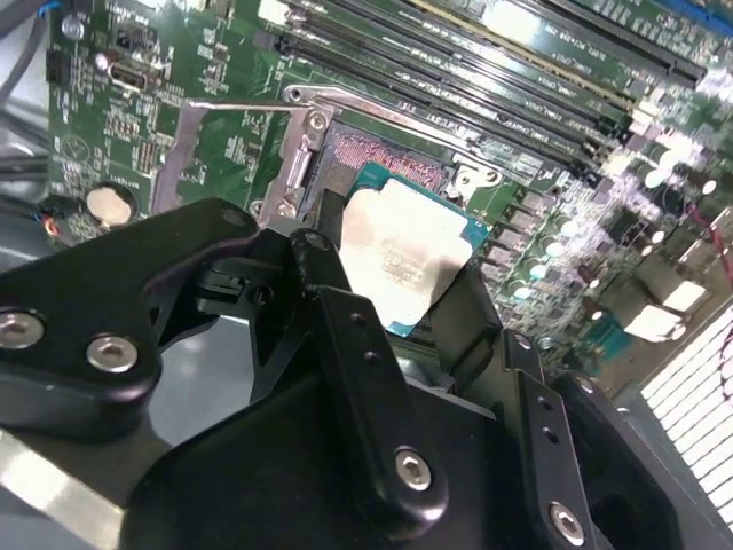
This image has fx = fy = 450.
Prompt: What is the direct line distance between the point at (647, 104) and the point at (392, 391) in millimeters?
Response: 167

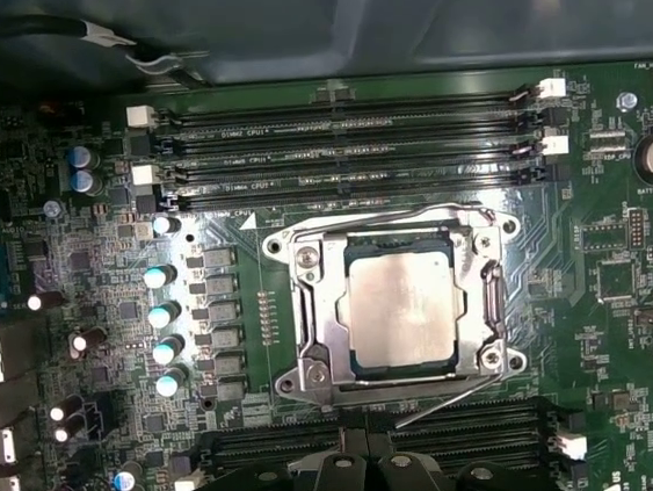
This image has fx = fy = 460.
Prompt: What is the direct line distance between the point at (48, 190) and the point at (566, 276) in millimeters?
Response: 211

